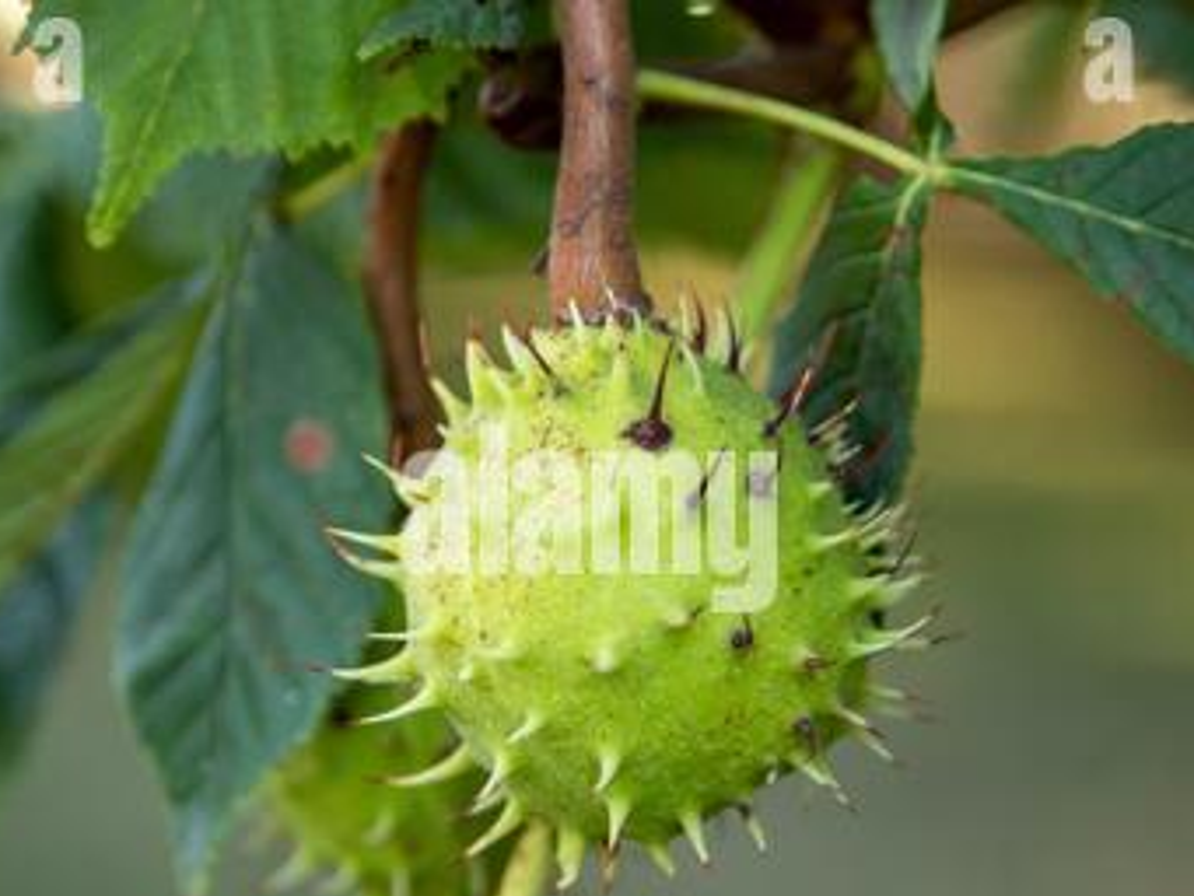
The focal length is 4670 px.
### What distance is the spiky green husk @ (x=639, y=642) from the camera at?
The z-distance from the camera to the spiky green husk @ (x=639, y=642) is 43.5 cm.

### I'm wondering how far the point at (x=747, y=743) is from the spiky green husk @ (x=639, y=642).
The actual distance between the spiky green husk @ (x=639, y=642) and the point at (x=747, y=743) is close to 1.6 cm.

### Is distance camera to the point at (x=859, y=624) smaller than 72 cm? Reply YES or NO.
YES.

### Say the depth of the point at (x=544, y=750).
The distance between the lens and the point at (x=544, y=750) is 44.2 cm.

